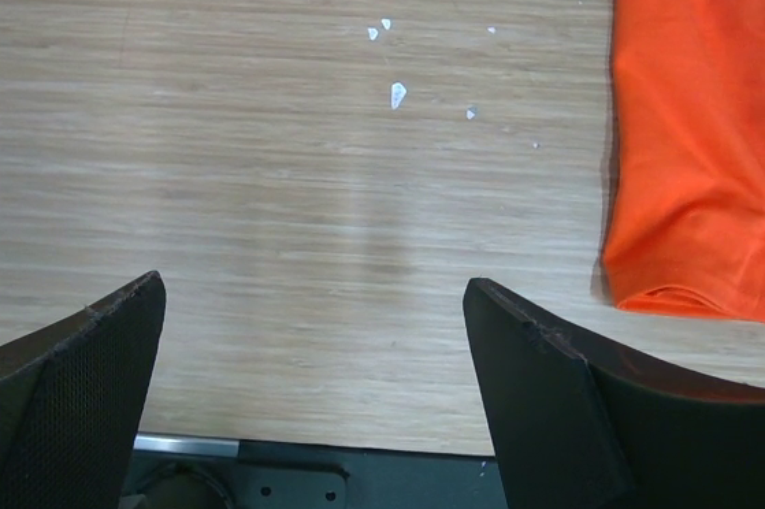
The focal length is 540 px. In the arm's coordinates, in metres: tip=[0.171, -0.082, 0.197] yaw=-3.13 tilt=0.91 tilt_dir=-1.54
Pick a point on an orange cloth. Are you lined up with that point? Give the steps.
Orange cloth: pixel (687, 242)
Spot straight below the gripper: (329, 264)
Gap right in the picture ≈ 0.212 m
Gap up in the picture ≈ 0.015 m
Picture right, in the arm's axes = (cos(yaw), sin(yaw)) = (cos(-3.13), sin(-3.13)) = (-1.000, -0.012)
Picture up, in the arm's axes = (-sin(yaw), cos(yaw)) = (0.012, -1.000)
Move = gap right × picture right + gap up × picture up = 0.212 × (-1.000, -0.012) + 0.015 × (0.012, -1.000) = (-0.212, -0.018) m
Target = tip + move = (0.171, -0.082) + (-0.212, -0.018) = (-0.041, -0.100) m
Length of the move = √((-0.212)² + (-0.018)²) = 0.213 m
Lined up (within 0.02 m)? 0.213 ≥ 0.02, so no
